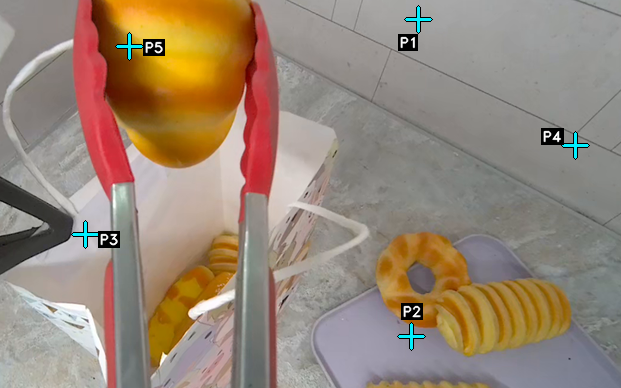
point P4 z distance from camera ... 602 mm
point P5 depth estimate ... 117 mm
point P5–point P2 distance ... 460 mm
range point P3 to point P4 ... 578 mm
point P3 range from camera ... 254 mm
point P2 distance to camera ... 498 mm
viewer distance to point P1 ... 599 mm
